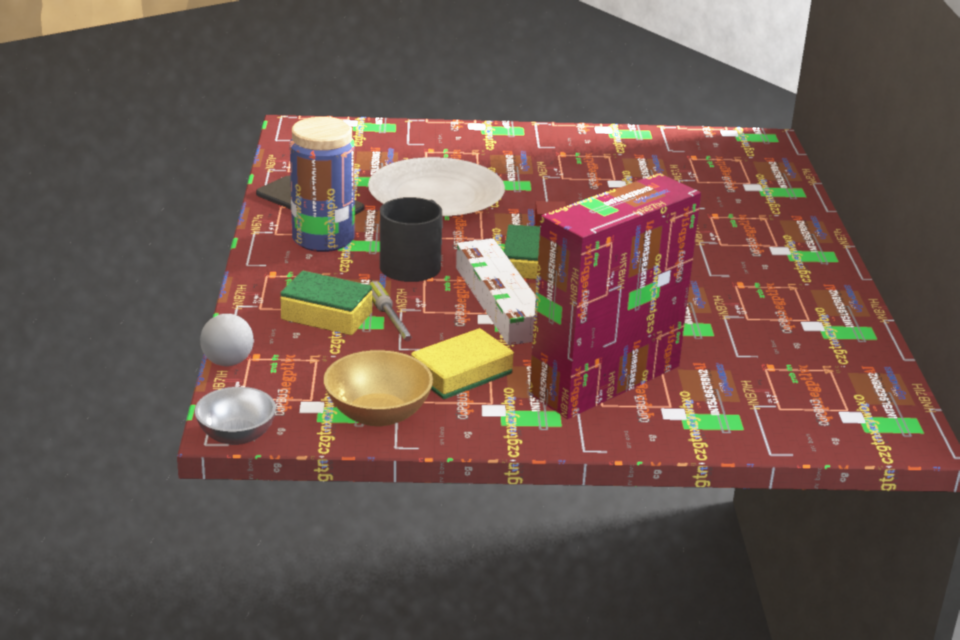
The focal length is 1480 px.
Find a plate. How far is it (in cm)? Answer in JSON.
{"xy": [439, 183], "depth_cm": 203.0}
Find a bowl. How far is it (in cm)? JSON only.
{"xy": [235, 414], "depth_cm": 152.1}
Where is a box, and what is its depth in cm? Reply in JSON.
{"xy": [498, 289], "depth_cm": 171.3}
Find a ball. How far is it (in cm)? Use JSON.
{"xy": [226, 340], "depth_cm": 157.8}
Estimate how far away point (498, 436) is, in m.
1.518
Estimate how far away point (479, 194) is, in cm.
199.8
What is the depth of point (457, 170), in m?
2.051
